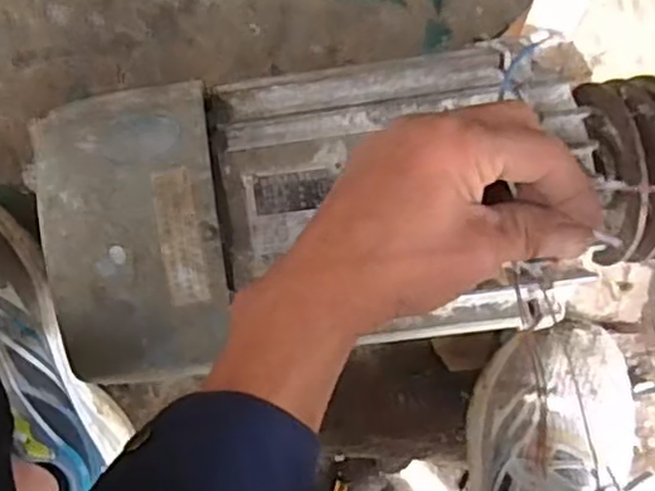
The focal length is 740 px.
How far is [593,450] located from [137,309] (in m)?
0.328

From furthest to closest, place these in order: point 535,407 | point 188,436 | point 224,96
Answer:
point 535,407 > point 224,96 > point 188,436

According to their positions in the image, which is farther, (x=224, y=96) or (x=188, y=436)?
(x=224, y=96)

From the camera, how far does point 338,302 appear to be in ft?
0.984

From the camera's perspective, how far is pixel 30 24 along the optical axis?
0.528m

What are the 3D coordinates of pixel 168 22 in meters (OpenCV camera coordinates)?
(-0.118, -0.166, 0.538)

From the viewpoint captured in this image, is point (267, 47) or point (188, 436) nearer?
point (188, 436)

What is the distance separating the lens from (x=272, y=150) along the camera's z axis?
0.381 meters

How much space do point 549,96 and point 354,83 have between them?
9.8 cm

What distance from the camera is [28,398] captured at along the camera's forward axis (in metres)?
0.464

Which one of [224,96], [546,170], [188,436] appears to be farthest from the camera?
[224,96]

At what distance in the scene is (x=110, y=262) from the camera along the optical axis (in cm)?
36.3

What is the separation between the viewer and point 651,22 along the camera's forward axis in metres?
0.570

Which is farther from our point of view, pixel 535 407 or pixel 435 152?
pixel 535 407

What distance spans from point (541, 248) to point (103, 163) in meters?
0.209

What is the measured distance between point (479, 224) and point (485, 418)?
264 millimetres

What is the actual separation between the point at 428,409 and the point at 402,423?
0.90 inches

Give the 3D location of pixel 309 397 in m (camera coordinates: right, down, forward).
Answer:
(-0.008, 0.061, 0.302)

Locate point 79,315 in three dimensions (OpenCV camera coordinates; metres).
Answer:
(-0.129, 0.037, 0.372)

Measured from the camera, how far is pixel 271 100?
407 millimetres

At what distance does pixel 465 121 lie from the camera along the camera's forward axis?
1.054ft

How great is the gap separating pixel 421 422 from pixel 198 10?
1.152 ft

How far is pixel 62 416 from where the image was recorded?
0.484 metres
